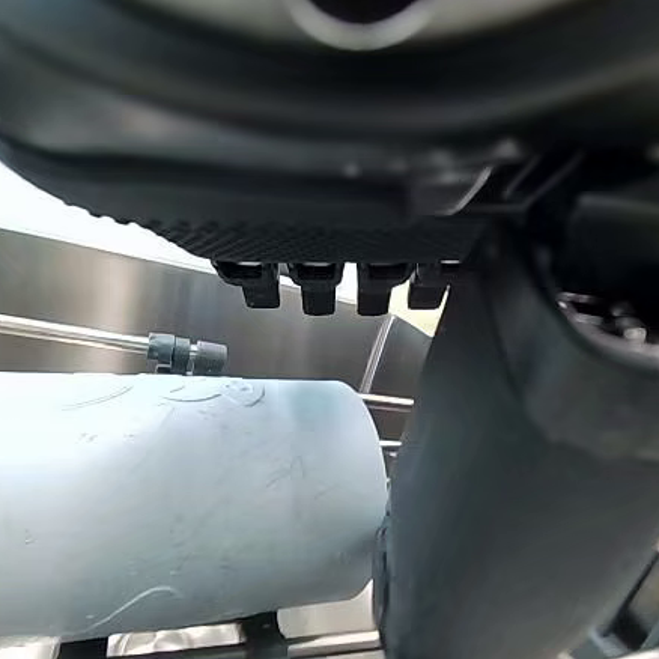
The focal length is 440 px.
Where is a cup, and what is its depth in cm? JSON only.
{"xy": [148, 503], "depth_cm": 10.9}
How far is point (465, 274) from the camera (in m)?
0.060
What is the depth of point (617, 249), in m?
0.049
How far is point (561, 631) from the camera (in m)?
0.070
